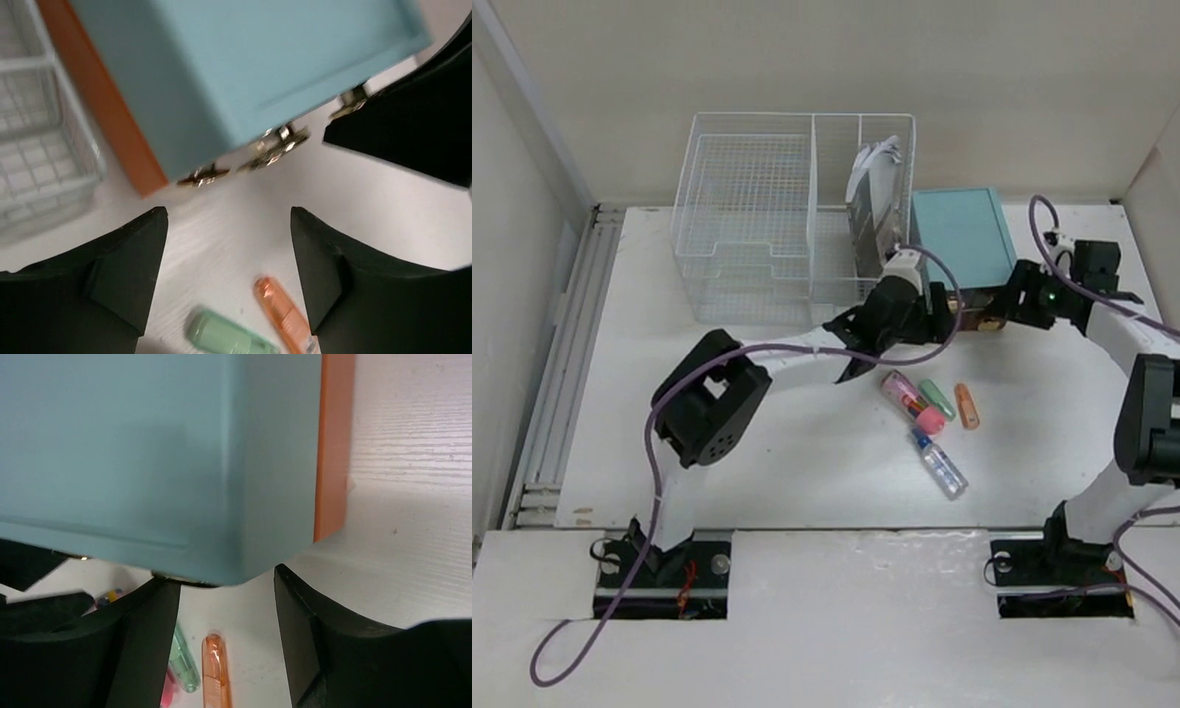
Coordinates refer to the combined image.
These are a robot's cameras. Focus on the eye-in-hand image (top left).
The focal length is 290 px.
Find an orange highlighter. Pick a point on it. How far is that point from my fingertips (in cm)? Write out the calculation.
Where the fingertips would meet: pixel (226, 212), depth ≈ 14.9 cm
Orange highlighter: pixel (284, 313), depth ≈ 24.8 cm
Forward = object depth − fingertip depth = 24.8 − 14.9 = 9.9 cm
Right of the fingertips ≈ 4.6 cm
Down from the fingertips ≈ 9.8 cm
Total distance = √(forward² + right² + down²) = √(9.9² + 4.6² + 9.8²) = 14.7 cm
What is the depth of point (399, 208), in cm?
36.9
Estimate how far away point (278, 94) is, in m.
0.106
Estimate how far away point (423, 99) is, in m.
0.149
